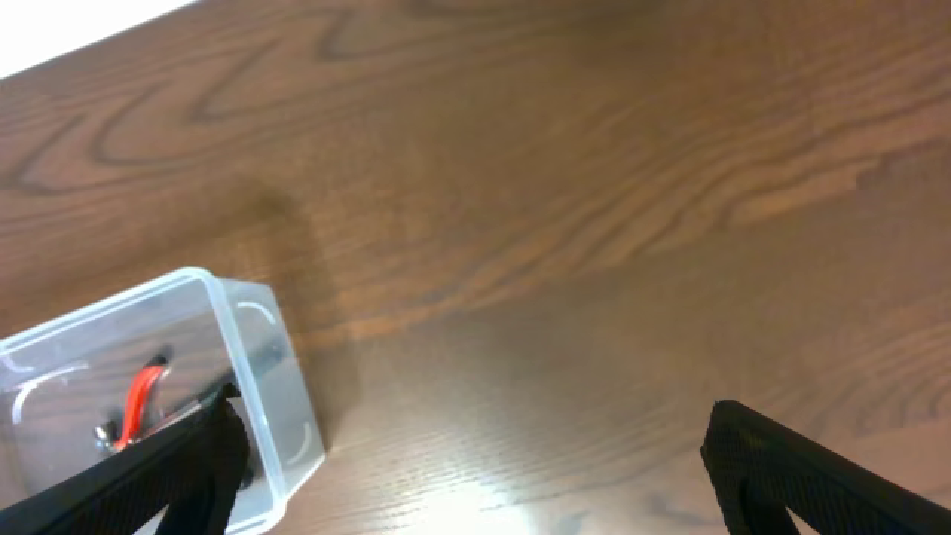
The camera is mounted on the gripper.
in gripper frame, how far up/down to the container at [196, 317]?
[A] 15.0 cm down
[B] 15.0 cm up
A
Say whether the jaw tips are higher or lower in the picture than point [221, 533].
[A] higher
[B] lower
A
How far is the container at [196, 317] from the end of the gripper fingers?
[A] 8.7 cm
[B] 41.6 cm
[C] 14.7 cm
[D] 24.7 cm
B
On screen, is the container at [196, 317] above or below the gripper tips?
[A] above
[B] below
A
